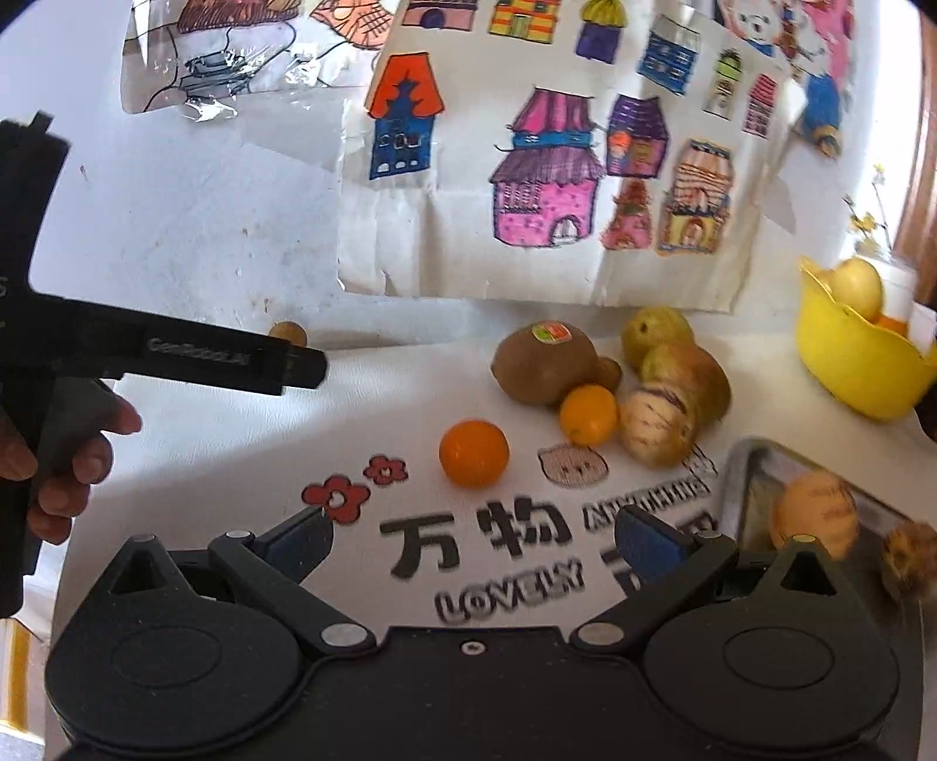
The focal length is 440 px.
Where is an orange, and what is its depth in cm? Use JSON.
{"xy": [473, 454], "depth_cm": 20.2}
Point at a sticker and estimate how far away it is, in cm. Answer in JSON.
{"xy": [551, 333], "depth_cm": 24.6}
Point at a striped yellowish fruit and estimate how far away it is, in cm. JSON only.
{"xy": [814, 516], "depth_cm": 16.0}
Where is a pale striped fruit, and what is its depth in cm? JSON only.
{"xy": [659, 429], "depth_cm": 21.1}
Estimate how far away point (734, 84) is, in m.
0.234
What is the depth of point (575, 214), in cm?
27.7
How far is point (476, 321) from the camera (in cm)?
31.2
